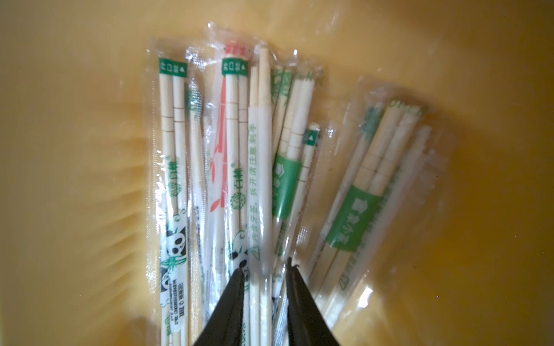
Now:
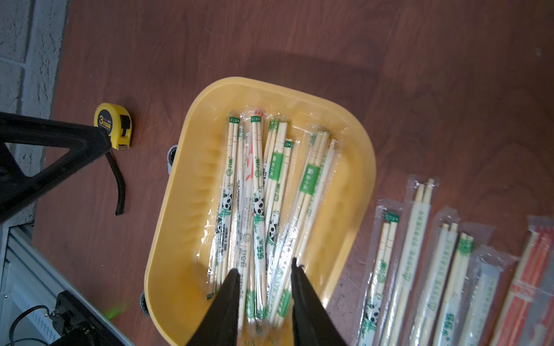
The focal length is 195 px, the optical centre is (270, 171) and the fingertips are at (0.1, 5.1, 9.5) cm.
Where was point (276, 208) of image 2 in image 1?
[277, 268]
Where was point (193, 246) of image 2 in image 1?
[127, 301]
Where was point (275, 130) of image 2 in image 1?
[285, 98]
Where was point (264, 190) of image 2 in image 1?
[249, 234]
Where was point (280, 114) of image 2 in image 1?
[299, 57]
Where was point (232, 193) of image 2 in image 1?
[187, 226]
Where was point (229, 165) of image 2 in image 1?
[170, 174]
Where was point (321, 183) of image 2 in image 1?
[380, 226]
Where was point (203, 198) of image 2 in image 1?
[128, 230]
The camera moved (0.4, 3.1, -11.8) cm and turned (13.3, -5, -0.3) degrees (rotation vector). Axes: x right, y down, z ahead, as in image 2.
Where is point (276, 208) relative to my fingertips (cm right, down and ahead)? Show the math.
Same point in image 1: (277, 268)
Lens distortion: small
Without the rotation = (277, 268) rotated by (-13.3, 5, 0.3) degrees = (296, 334)
Disparity in y = 334 - 208 = 126 px
Pixels from centre = 334 - 171 = 163 px
Depth = (focal length * move down - pixels from centre * move ahead) / disparity = (195 * 3.1 - 163 * (-11.8)) / 126 = (604.5 - (-1923.4)) / 126 = 2527.9 / 126 = 20.1 cm
Right of the camera ~ 0.7 cm
Down from the camera ~ 3.6 cm
Offset = (right, down, depth) - fingertips = (0.7, 3.6, 20.1) - (0.1, 5.1, 9.5) = (0.6, -1.5, 10.6) cm
Is that point where the fingertips would close? no
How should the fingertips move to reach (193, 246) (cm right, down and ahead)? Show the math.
Same point in image 1: (127, 301)
Lens distortion: small
Without the rotation = (127, 301) rotated by (-13.3, 5, 0.3) degrees = (125, 366)
Disparity in y = 366 - 246 = 120 px
Pixels from centre = 366 - 171 = 195 px
Depth = (focal length * move down - pixels from centre * move ahead) / disparity = (195 * 3.1 - 195 * (-11.8)) / 120 = (604.5 - (-2301)) / 120 = 2905.5 / 120 = 24.2 cm
Right of the camera ~ -9.5 cm
Down from the camera ~ 8.8 cm
Offset = (right, down, depth) - fingertips = (-9.5, 8.8, 24.2) - (0.1, 5.1, 9.5) = (-9.6, 3.7, 14.7) cm
Is that point where the fingertips would close? no
